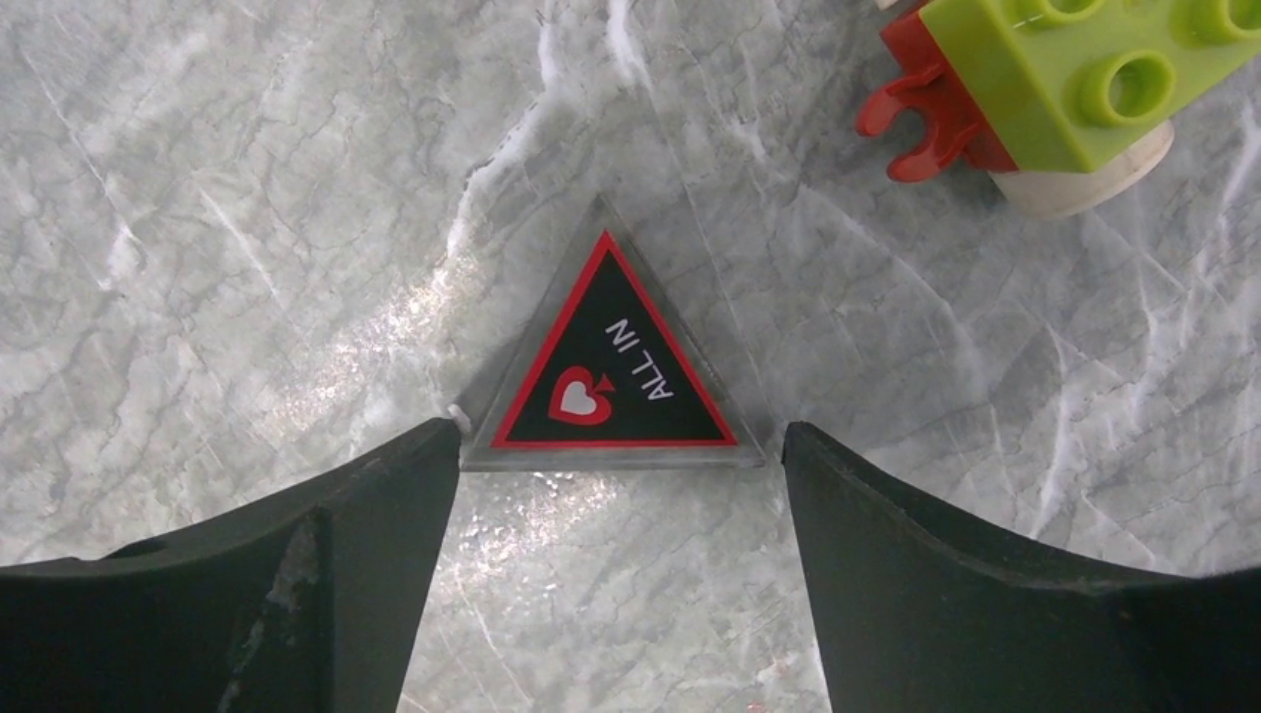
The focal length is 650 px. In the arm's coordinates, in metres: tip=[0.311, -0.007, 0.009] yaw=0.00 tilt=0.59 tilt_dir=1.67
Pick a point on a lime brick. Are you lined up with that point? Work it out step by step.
Lime brick: pixel (1078, 70)
Where the gripper would land: (617, 434)
Error right in the image: about 0.067 m
Error up in the image: about 0.073 m
Image right, in the arm's axes = (cos(yaw), sin(yaw)) = (cos(0.00), sin(0.00)) = (1.000, 0.000)
Image up, in the arm's axes = (-sin(yaw), cos(yaw)) = (0.000, 1.000)
Move = error right * image right + error up * image up = 0.067 * (1.000, 0.000) + 0.073 * (0.000, 1.000) = (0.067, 0.073) m
New position = tip + move = (0.311, -0.007) + (0.067, 0.073) = (0.378, 0.066) m
Length of the move = sqrt(0.067^2 + 0.073^2) = 0.099 m
Lined up (within 0.02 m)? 0.099 >= 0.02, so no
